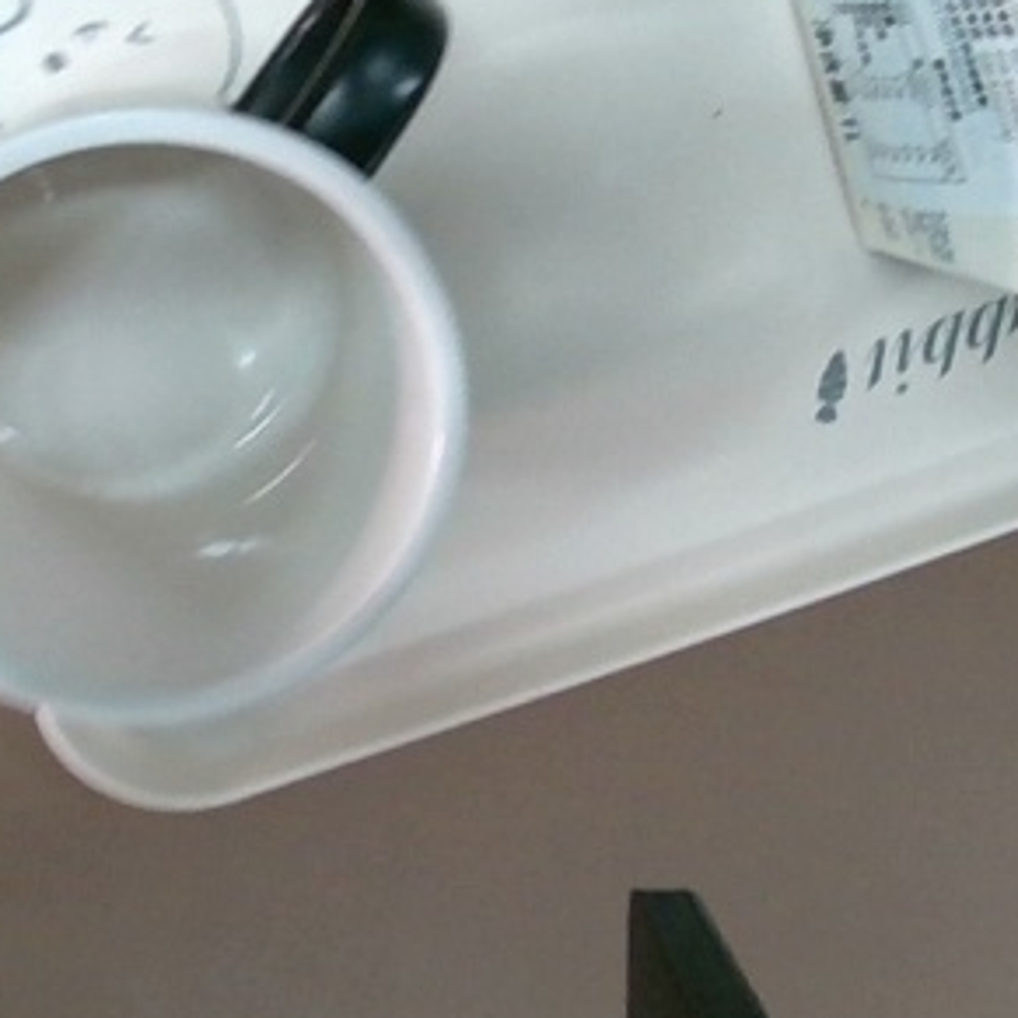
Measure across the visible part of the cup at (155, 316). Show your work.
Real span ≈ 9.4 cm
Edges: (58, 116), (326, 667)
Span in pixels = √((326 - 58)² + (667 - 116)²) = 613 px
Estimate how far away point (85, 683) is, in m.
0.212
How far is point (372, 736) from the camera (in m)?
0.317
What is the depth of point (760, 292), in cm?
30.6
